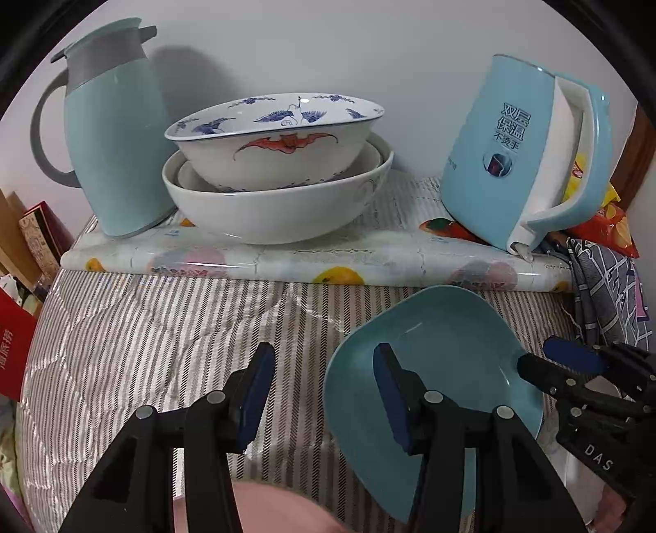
- Depth of the teal kettle @ (521, 152) from the viewer? I need it in mm.
- About 144 mm.
- Are the camera and the raised fruit-print ledge @ (320, 263) less than 73 mm apart? Write 1 for yes and 0 for no.
- 0
- Who is nearer to the camera, the teal square plate @ (443, 361) or the crane-patterned bowl @ (279, 140)?
- The crane-patterned bowl.
- The larger white bowl @ (279, 205) — depth? I need it in mm.
- About 135 mm.
- Depth reading at the spot at (153, 169)? I need it in mm.
- About 193 mm.
- What's the camera depth reading for the spot at (268, 222)? I need it in mm.
- About 148 mm.
- What is the distance between the camera and the spot at (282, 159)? I need it in mm.
- About 132 mm.
- From this vantage point, how far off is the spot at (282, 90)? I need it in mm.
- About 226 mm.
